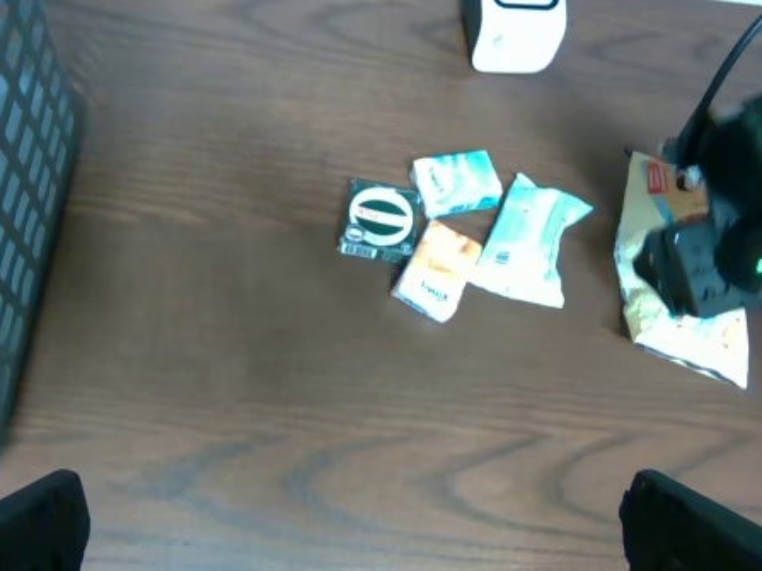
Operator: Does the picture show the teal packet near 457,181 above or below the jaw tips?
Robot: above
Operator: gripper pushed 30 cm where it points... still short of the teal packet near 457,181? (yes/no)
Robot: yes
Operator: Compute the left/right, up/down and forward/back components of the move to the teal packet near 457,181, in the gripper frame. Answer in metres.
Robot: 0.095 m to the right, 0.044 m down and 0.424 m forward
